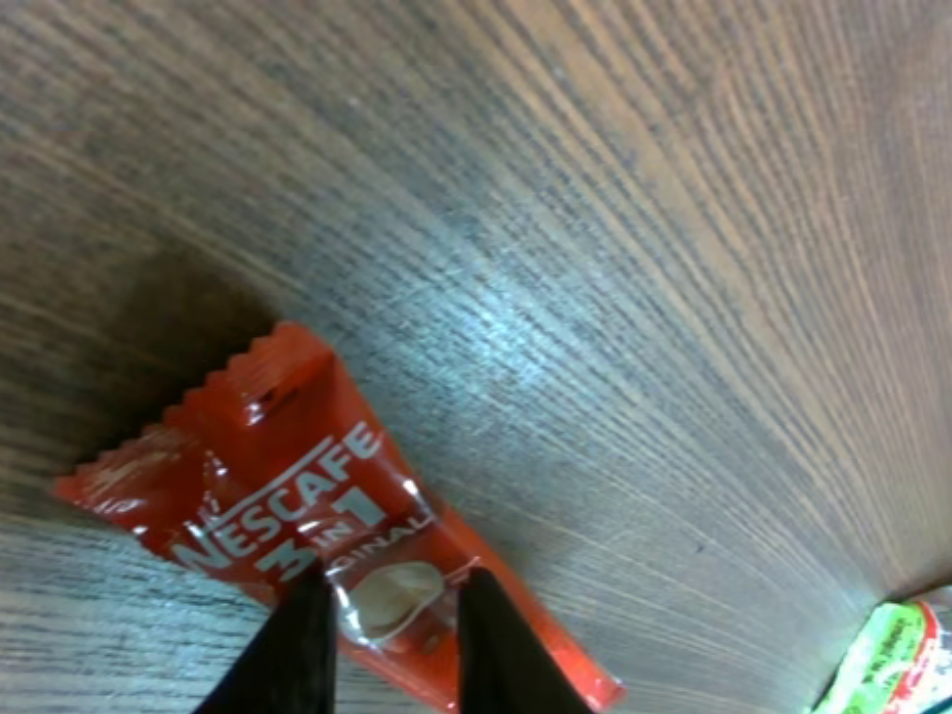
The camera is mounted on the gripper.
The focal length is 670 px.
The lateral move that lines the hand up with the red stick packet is 1.6cm left.
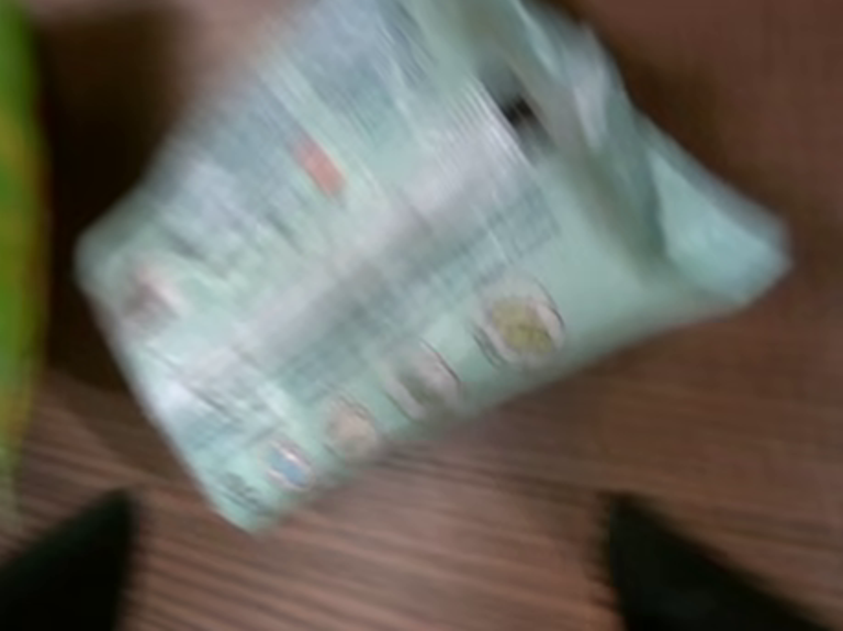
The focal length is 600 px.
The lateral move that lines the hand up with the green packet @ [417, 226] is 0.8cm right.
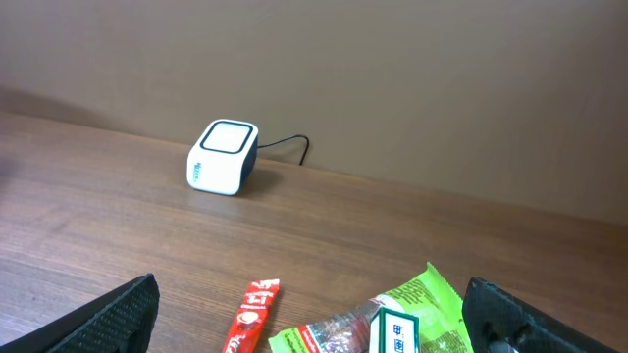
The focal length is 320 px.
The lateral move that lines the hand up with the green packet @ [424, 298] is 10.2cm right.
